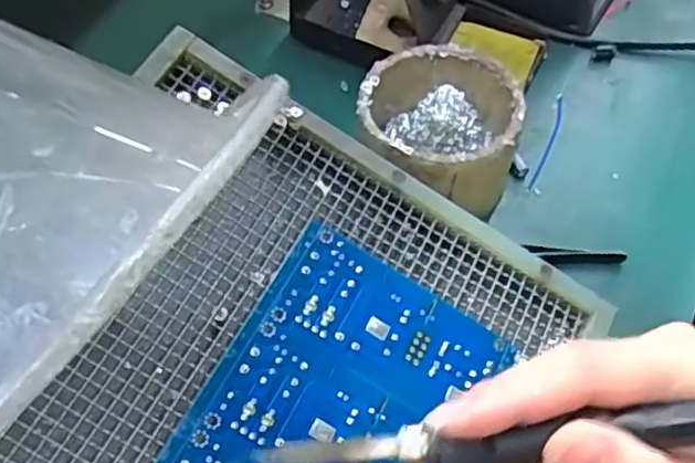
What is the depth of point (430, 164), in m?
0.360
